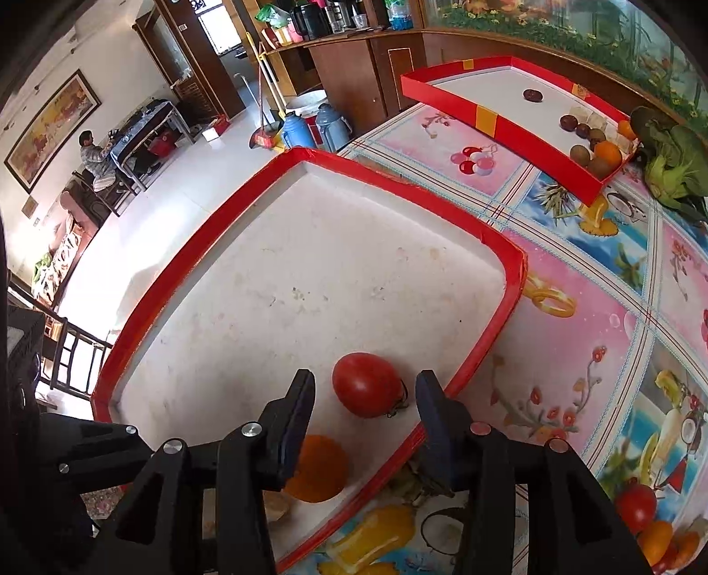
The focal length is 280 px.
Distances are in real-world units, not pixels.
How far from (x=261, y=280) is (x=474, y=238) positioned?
0.14m

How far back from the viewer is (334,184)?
8.41 inches

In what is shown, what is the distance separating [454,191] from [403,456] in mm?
190

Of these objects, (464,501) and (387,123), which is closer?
(464,501)

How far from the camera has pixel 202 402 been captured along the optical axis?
0.507 ft

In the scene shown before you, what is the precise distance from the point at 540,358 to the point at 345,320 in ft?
0.39

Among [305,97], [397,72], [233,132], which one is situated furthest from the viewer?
[233,132]

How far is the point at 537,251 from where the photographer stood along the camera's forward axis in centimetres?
15.9

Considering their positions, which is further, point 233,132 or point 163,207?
point 233,132

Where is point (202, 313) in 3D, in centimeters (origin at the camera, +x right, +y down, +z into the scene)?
(-11.5, 1.8, 18.8)

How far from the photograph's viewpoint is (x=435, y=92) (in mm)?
239

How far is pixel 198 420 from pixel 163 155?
4.08 meters

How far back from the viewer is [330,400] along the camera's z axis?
0.463ft

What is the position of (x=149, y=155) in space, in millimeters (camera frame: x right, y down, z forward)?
(-2751, -1829, 2655)

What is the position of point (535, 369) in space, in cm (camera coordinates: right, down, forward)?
(10.2, 4.5, 12.6)

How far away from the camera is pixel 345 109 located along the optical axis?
53.14 inches

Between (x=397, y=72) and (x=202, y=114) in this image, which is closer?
(x=397, y=72)

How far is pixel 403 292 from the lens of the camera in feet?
0.53

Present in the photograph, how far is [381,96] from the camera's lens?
3.735ft

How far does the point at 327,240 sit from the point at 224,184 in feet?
6.57

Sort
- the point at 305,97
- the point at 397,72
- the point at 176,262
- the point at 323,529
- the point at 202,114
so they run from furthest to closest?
1. the point at 202,114
2. the point at 305,97
3. the point at 397,72
4. the point at 176,262
5. the point at 323,529

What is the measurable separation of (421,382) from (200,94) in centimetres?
391.4

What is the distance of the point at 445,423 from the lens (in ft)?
0.25
